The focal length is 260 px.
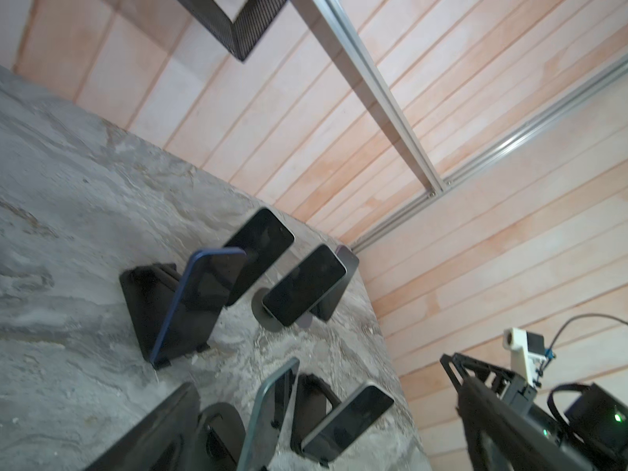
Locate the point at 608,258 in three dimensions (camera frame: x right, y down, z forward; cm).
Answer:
(71.0, 5.2, 59.4)

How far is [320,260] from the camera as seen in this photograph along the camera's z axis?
0.46 meters

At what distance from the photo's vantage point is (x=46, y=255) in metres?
0.31

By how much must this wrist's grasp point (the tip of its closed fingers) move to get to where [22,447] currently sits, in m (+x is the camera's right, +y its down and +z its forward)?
(-0.245, 0.110, 0.134)

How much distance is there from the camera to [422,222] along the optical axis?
916 mm

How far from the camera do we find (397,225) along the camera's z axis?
97.0 cm

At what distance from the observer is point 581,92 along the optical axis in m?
0.69

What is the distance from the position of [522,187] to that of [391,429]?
28.38 inches

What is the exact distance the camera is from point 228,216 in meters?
0.57

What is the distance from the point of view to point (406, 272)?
90.6 centimetres

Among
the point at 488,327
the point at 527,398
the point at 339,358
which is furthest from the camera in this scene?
the point at 488,327

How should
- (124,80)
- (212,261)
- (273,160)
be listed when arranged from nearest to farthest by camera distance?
(212,261), (124,80), (273,160)

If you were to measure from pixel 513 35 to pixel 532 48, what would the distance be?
0.258 feet

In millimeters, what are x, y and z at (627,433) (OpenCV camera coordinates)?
(382, 224, 292)

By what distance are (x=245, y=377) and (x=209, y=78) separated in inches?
18.79

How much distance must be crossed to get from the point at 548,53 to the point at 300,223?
742mm

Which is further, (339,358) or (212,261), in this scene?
(339,358)

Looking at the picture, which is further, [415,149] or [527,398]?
[415,149]

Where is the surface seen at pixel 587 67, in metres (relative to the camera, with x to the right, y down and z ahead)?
(0.737, -0.422, 0.681)

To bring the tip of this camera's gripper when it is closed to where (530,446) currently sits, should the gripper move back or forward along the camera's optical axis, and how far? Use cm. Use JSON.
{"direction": "back", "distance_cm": 3.4}

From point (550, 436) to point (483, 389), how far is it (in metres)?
0.42

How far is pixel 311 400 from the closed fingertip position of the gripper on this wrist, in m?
0.44

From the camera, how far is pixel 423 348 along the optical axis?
0.81m

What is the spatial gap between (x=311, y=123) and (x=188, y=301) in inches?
18.00

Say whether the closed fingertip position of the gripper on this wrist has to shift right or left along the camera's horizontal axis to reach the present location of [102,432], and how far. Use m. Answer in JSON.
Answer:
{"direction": "left", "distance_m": 0.210}

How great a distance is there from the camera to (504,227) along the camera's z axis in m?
0.75

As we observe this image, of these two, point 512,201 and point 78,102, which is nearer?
point 78,102
